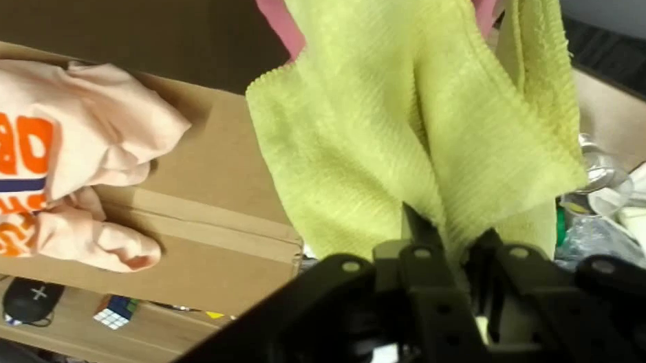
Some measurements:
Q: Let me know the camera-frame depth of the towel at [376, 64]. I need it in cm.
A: 15.6 centimetres.
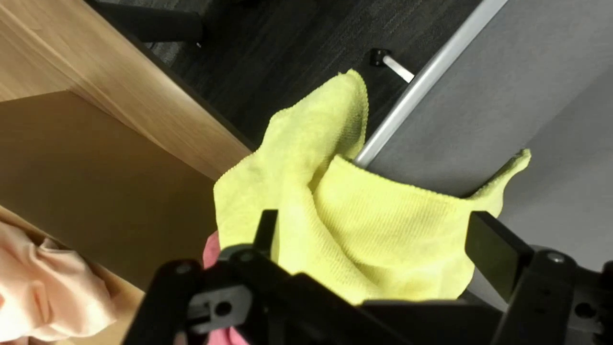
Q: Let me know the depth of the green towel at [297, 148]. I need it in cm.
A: 20.8 centimetres.
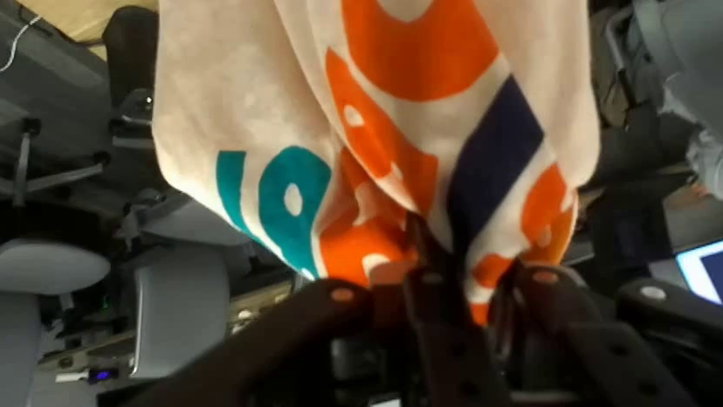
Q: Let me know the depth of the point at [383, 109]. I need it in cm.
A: 14.6 centimetres.
